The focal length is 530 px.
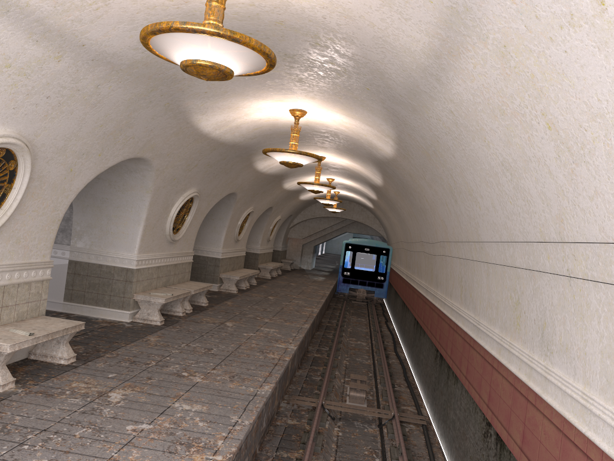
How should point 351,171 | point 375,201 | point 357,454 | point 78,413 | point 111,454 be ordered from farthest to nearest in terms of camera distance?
point 375,201 > point 351,171 > point 357,454 > point 78,413 > point 111,454

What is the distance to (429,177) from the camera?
25.7 ft

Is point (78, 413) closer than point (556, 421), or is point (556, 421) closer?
point (556, 421)

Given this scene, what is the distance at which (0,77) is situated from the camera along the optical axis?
472 cm

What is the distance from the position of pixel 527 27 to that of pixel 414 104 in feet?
9.36

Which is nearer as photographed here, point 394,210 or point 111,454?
point 111,454

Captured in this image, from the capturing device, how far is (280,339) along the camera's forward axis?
989 centimetres

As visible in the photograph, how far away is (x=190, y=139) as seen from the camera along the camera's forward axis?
8.96m

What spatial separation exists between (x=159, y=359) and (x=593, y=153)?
6.26 meters

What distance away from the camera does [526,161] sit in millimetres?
3880

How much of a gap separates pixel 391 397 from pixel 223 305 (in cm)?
504

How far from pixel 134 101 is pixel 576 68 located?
5.36 meters

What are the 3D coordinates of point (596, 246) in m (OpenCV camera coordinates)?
(1.74, 0.10, 3.20)

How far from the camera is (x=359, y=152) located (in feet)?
36.7

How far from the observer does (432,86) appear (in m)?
4.74

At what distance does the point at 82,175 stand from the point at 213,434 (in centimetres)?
392

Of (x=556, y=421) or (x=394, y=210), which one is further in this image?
(x=394, y=210)

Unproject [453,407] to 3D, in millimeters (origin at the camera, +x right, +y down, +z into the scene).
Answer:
(2183, 2638, 7916)

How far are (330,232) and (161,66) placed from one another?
23757 mm

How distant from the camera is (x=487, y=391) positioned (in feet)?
19.1

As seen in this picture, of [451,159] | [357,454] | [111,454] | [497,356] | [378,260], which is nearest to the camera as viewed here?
[111,454]

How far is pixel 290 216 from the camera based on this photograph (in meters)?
26.7

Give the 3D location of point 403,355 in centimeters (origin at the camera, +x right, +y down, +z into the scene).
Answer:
(273, 350, 1497)
